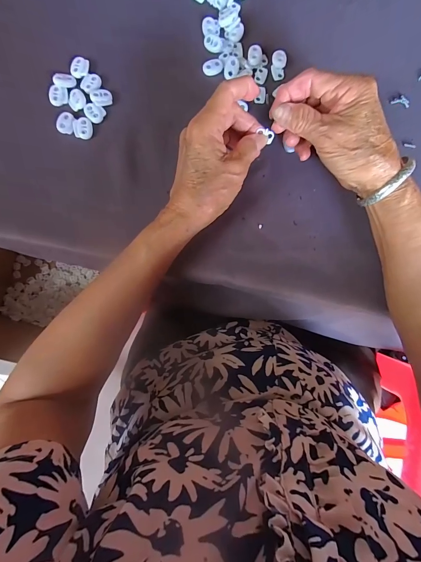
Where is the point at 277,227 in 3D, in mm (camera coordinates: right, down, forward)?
(73, -58, 308)

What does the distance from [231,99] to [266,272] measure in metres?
0.166

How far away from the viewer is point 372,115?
0.766 feet

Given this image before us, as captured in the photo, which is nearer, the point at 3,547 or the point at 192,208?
the point at 3,547

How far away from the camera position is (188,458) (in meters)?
0.195

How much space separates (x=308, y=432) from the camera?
22.0 cm

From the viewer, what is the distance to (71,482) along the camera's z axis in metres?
0.196

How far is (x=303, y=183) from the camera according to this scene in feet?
1.025

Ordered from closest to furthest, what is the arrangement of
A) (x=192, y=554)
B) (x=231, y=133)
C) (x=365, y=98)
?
(x=192, y=554)
(x=365, y=98)
(x=231, y=133)

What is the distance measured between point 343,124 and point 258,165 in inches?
3.68

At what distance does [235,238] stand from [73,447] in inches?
9.98

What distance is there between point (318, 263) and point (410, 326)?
0.107 metres

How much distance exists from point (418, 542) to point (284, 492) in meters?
0.083

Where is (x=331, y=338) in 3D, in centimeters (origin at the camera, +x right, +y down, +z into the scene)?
(16.9, 8.0, 39.4)

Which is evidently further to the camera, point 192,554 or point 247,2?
point 247,2

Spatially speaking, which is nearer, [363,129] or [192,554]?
[192,554]

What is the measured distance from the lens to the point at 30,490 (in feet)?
0.575

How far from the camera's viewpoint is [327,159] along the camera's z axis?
0.844ft

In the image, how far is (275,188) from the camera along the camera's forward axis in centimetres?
31.1

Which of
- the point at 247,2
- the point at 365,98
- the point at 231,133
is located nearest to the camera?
the point at 365,98

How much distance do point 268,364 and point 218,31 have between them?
0.371 m

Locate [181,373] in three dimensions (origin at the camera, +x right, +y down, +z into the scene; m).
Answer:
(-0.032, 0.103, 0.317)

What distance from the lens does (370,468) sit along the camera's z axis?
0.216 meters
